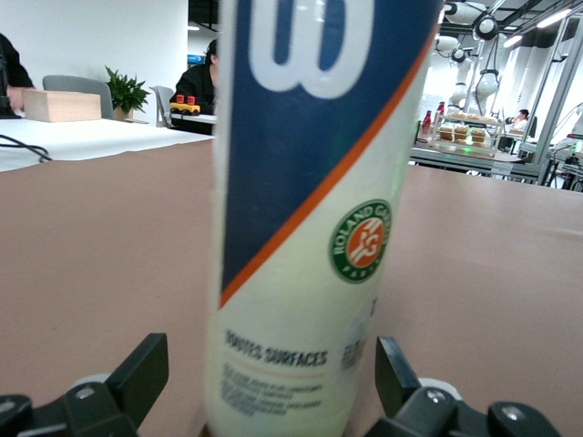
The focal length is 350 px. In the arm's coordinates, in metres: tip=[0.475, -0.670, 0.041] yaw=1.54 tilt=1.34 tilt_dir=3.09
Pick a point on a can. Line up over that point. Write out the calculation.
Can: at (322, 77)
Where the gripper would land: (264, 431)
Error right in the picture ≈ 0.005 m
Error up in the picture ≈ -0.037 m, ignoring height (the point only appears above the landing spot because of the viewpoint)
Picture right, in the arm's axes = (cos(yaw), sin(yaw)) = (cos(1.54), sin(1.54)) = (0.031, 1.000)
Picture up, in the arm's axes = (-sin(yaw), cos(yaw)) = (-1.000, 0.031)
Move = error right × picture right + error up × picture up = 0.005 × (0.031, 1.000) + (-0.037) × (-1.000, 0.031) = (0.037, 0.004) m
New position = tip + move = (0.475, -0.670) + (0.037, 0.004) = (0.512, -0.666) m
Length of the move = √(0.037² + 0.004²) = 0.037 m
Already lined up (within 0.02 m)? 0.037 ≥ 0.02, so no
